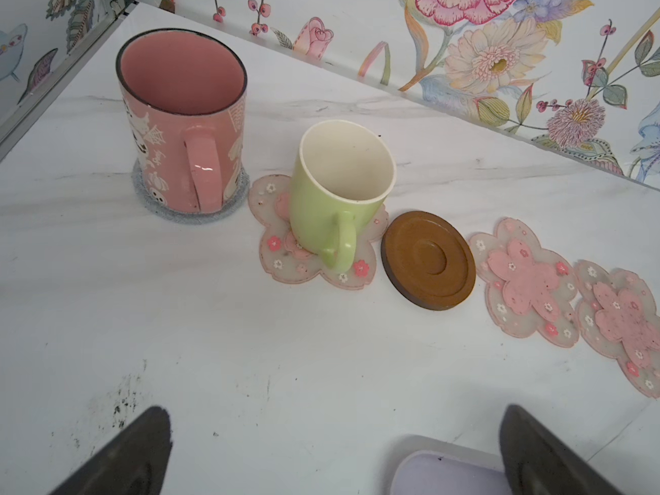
> depth check: the tall pink cup vs the pink flower coaster at 531,290, which is farther
Reply in plain English.
From the camera's viewpoint, the farther of the tall pink cup and the pink flower coaster at 531,290 is the pink flower coaster.
> narrower than 20 centimeters, the brown disc at 426,257? Answer yes or no.
yes
> What's the camera depth reading for the brown disc at 426,257? Reply in plain English.
Looking through the camera, the brown disc at 426,257 is about 37.6 centimeters away.
